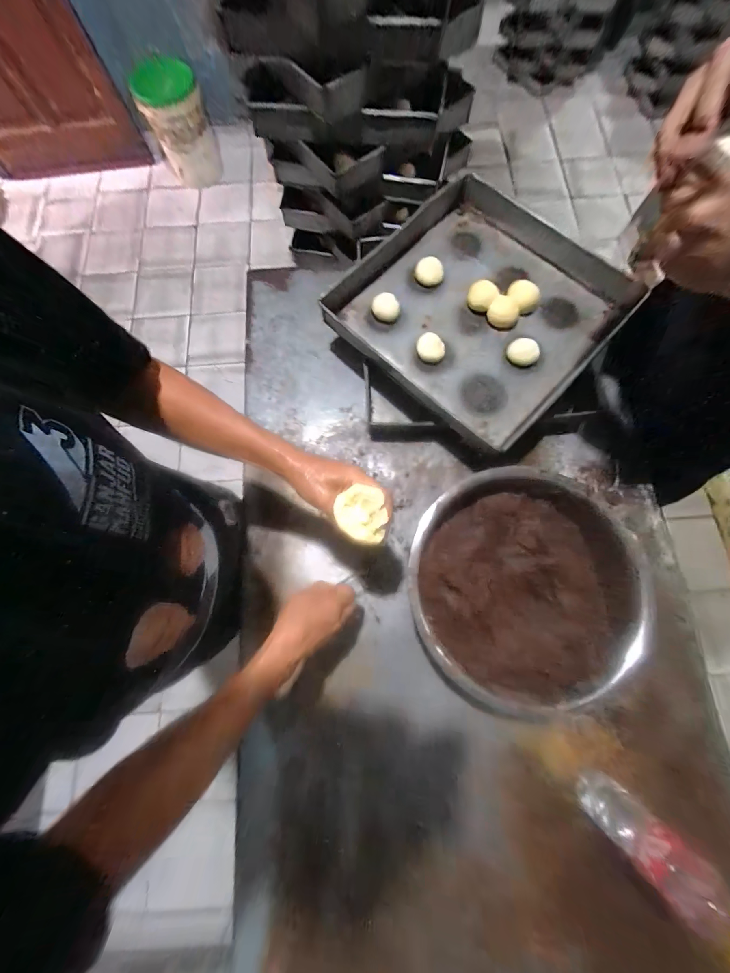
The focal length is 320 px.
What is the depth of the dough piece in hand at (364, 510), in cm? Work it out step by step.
Edge pixels: (361, 483), (361, 545)
Physical span ≈ 7.5 cm
Span in pixels = 545 - 483 = 62 px
Distance = focal length × physical span / span in pixels = 320 × 7.5 / 62 = 38.7 cm
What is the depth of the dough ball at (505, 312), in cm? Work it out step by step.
Edge pixels: (502, 294), (502, 330)
Physical span ≈ 7.4 cm
Span in pixels = 330 - 294 = 36 px
Distance = focal length × physical span / span in pixels = 320 × 7.4 / 36 = 65.8 cm
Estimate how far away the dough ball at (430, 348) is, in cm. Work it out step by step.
Edge pixels: (430, 331), (430, 365)
Physical span ≈ 6.7 cm
Span in pixels = 365 - 331 = 34 px
Distance = focal length × physical span / span in pixels = 320 × 6.7 / 34 = 63.1 cm
